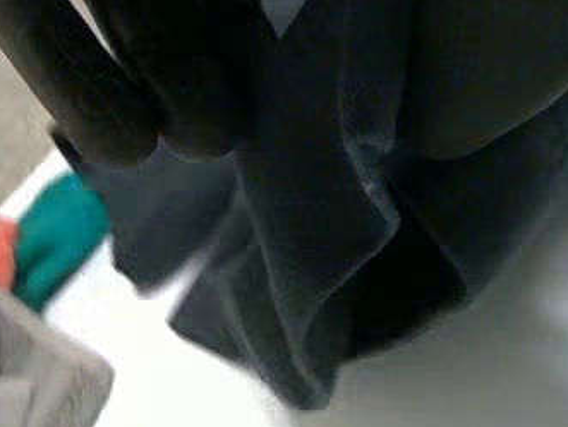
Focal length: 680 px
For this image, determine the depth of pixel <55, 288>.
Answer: around 0.433 meters
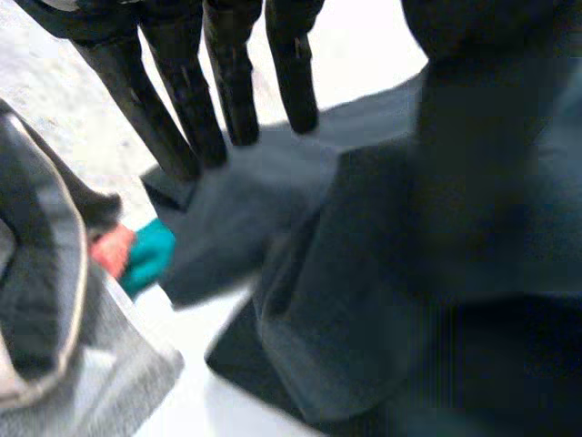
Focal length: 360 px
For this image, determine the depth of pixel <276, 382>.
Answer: around 0.218 meters
